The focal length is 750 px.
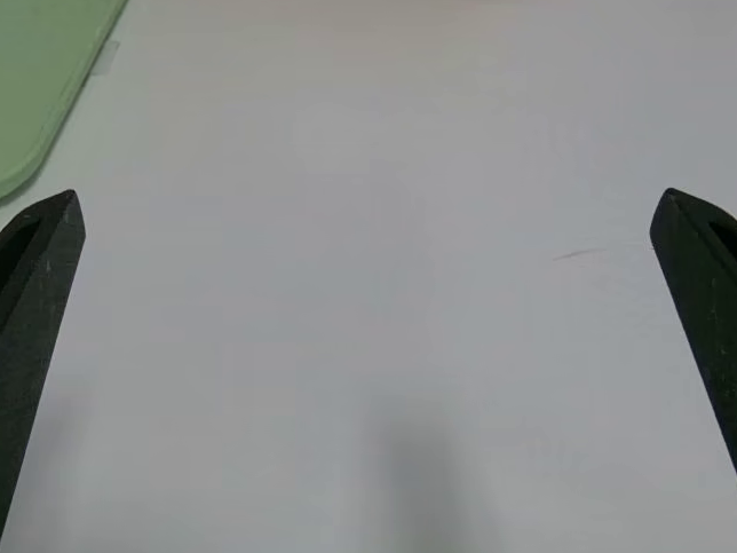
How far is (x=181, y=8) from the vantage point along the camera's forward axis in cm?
37.0

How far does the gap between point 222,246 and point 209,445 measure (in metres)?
0.08

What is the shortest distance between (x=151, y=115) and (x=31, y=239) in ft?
0.66

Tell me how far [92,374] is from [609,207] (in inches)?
7.92

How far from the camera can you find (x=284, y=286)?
0.24 meters

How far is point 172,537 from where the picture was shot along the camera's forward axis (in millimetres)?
172

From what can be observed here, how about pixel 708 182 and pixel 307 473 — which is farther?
pixel 708 182

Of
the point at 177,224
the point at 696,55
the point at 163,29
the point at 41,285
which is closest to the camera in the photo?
the point at 41,285

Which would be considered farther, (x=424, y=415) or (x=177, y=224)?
(x=177, y=224)

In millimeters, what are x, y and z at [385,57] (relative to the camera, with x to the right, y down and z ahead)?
(7, -106, 362)

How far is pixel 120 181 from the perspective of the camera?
262 mm

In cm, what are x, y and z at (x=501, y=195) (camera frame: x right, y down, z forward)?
(5.0, -3.1, 29.2)

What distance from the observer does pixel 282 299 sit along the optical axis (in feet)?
0.76

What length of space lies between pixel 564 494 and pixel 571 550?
0.051ft

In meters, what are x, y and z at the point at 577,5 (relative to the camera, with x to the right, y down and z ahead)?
(0.122, -0.161, 0.448)

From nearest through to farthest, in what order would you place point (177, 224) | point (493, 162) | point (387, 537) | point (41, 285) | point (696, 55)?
point (41, 285), point (387, 537), point (177, 224), point (493, 162), point (696, 55)

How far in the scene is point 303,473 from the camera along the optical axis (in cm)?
19.0

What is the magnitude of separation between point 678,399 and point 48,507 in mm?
177

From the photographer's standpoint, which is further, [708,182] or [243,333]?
[708,182]

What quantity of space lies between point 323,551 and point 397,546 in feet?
0.06

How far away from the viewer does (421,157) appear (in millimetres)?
303

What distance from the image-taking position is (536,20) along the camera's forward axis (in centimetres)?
42.2

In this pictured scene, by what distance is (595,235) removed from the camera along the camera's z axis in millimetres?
282
